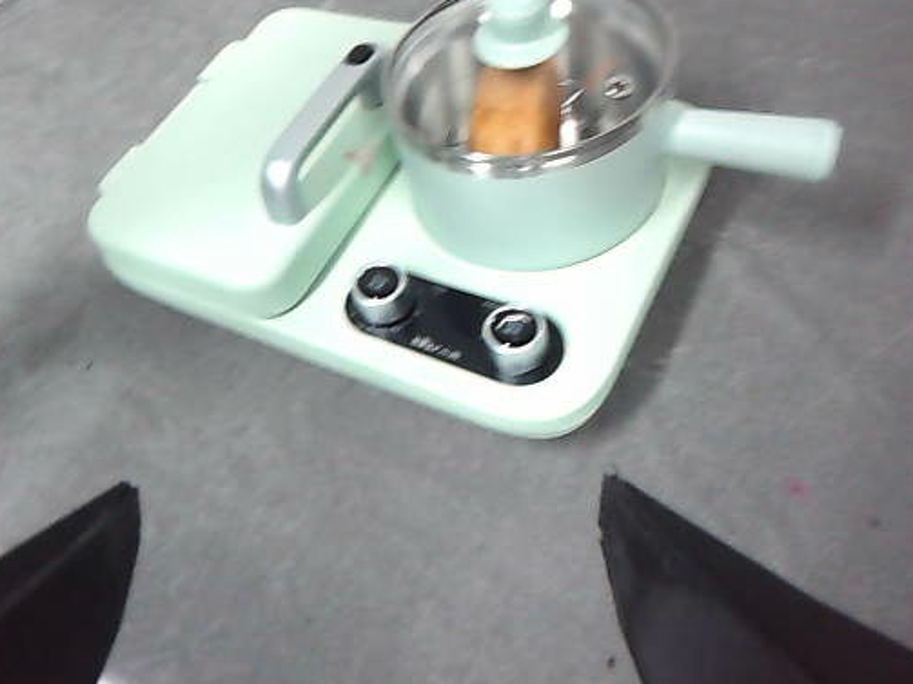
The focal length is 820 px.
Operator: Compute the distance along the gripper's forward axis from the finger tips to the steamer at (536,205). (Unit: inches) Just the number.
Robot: 12.5
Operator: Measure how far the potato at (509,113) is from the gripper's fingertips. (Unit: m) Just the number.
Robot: 0.357
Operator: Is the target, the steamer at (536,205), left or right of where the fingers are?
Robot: right
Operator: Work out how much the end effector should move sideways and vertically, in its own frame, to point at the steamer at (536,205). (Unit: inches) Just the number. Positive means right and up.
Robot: [3.5, -1.3]
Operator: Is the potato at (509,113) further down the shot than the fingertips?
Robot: no
